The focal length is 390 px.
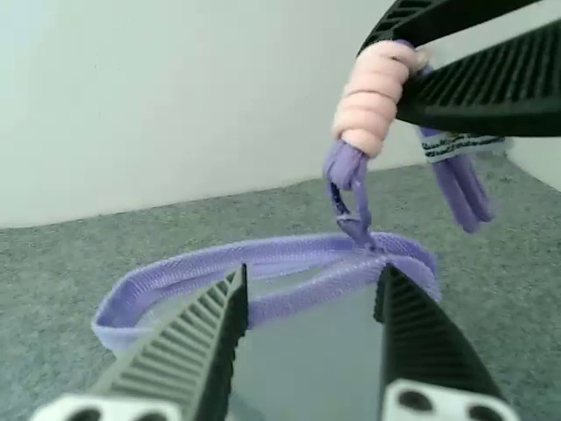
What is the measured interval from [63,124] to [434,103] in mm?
433

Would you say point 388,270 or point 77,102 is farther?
point 77,102

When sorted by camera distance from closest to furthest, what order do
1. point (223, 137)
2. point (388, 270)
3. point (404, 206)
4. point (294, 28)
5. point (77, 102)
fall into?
1. point (388, 270)
2. point (77, 102)
3. point (294, 28)
4. point (223, 137)
5. point (404, 206)

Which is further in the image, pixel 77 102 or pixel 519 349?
pixel 77 102

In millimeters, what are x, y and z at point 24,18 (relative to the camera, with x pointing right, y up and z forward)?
(-239, 180, 371)

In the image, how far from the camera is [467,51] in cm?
61.5

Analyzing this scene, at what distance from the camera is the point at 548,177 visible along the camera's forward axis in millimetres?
692

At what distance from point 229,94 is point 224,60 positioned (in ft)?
0.14

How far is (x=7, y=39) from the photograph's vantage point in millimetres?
374

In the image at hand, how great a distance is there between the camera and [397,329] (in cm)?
9.5

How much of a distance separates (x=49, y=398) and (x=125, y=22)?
1.162ft

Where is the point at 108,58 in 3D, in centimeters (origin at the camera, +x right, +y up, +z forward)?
(-18.0, 16.0, 41.8)

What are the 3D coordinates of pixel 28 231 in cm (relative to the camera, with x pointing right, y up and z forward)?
(-30.0, -2.4, 47.6)

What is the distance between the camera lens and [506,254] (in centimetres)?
51.6

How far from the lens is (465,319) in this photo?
1.373ft

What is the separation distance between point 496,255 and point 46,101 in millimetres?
561

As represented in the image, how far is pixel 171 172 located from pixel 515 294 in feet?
1.46

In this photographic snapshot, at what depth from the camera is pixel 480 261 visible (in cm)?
50.0

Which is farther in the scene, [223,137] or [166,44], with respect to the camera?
[223,137]

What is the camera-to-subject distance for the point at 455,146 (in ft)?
0.46

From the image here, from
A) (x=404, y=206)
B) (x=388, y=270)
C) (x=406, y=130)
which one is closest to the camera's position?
(x=388, y=270)

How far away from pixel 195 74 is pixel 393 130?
1.118ft

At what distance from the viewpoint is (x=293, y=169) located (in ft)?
1.99
